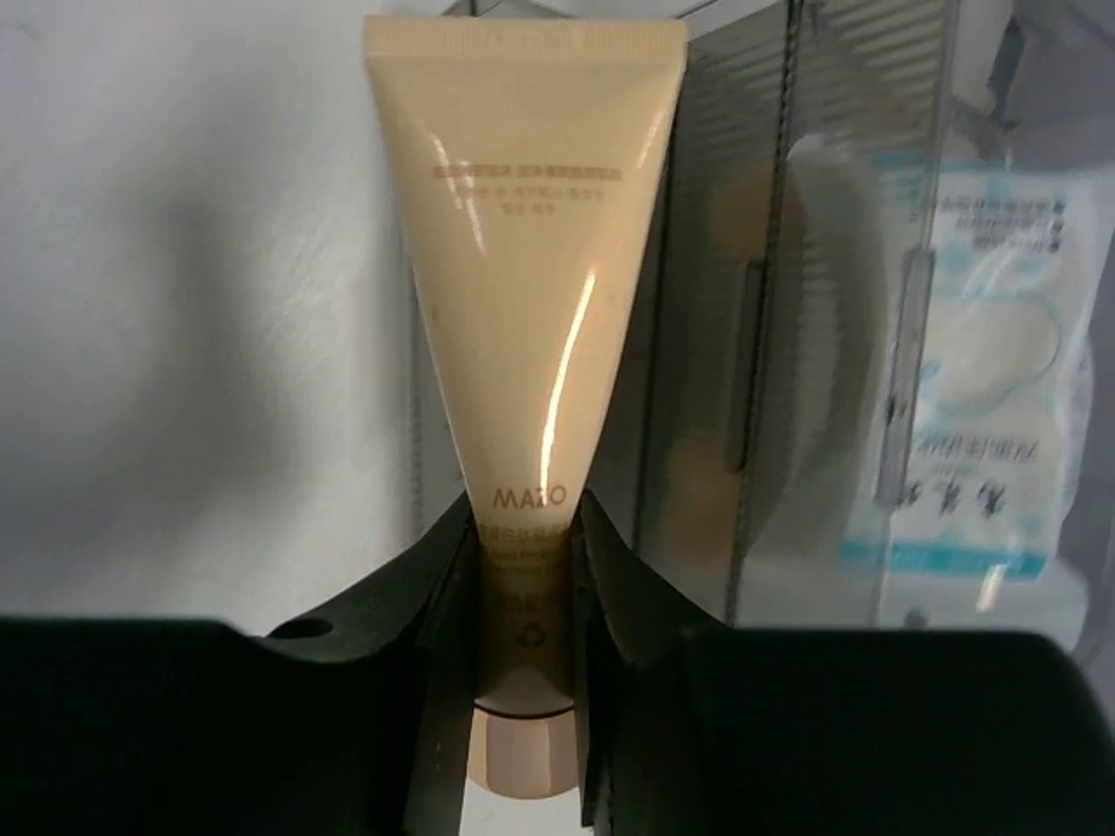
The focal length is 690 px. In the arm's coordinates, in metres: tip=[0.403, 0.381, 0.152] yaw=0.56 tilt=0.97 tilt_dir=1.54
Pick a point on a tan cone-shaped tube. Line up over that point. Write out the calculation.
Tan cone-shaped tube: pixel (528, 126)
Spot straight below the gripper: (316, 433)
Gap right in the picture ≈ -0.019 m (measured in the arm's xy plane; from this camera angle, the point appears right of the landing spot)
Gap up in the picture ≈ 0.070 m
Picture right, in the arm's axes = (cos(yaw), sin(yaw)) = (cos(0.56), sin(0.56)) = (0.847, 0.531)
Picture up, in the arm's axes = (-sin(yaw), cos(yaw)) = (-0.531, 0.847)
Move = gap right × picture right + gap up × picture up = -0.019 × (0.847, 0.531) + 0.070 × (-0.531, 0.847) = (-0.053, 0.049) m
Goal = tip + move = (0.403, 0.381) + (-0.053, 0.049) = (0.350, 0.430) m
Distance to move = √((-0.053)² + 0.049²) = 0.072 m
Lined up before the move (within 0.02 m)? 0.072 ≥ 0.02, so no
